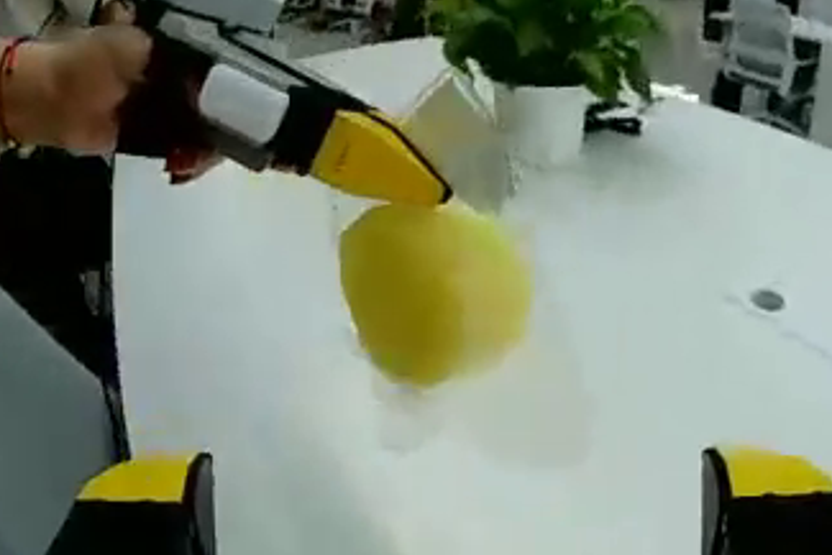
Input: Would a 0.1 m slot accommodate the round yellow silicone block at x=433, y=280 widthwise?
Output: yes
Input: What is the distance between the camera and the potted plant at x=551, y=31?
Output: Looks like 0.719 m.
